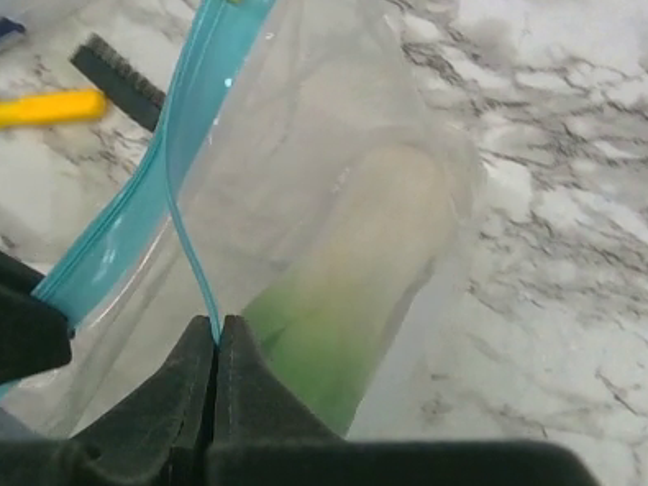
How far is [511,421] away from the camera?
341 mm

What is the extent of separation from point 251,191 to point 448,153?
0.360 ft

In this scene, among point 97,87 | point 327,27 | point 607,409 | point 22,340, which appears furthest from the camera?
point 97,87

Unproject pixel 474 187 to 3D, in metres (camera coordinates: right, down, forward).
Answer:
(0.077, -0.029, 0.346)

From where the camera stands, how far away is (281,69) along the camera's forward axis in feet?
1.186

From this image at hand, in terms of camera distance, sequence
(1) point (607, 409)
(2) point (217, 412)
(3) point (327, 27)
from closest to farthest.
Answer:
(2) point (217, 412), (1) point (607, 409), (3) point (327, 27)

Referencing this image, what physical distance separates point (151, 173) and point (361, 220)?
22.5cm

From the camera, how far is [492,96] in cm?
34.4

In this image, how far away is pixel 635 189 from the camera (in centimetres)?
33.1

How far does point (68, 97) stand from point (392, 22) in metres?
0.196

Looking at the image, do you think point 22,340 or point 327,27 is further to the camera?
point 327,27

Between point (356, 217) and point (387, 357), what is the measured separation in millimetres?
77

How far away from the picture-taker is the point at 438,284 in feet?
1.144

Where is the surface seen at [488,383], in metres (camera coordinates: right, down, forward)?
(0.084, 0.072, 0.343)

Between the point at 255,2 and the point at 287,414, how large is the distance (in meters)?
0.080

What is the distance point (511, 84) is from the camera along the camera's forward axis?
34.3 centimetres

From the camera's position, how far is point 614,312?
1.089 ft

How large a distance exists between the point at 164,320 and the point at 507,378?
193 mm

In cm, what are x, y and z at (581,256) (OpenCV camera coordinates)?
(12.7, 0.7, 33.5)

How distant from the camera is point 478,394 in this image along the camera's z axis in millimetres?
344

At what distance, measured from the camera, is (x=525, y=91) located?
13.44 inches

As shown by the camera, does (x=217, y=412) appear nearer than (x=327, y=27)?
Yes

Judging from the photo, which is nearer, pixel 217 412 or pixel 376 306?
pixel 217 412
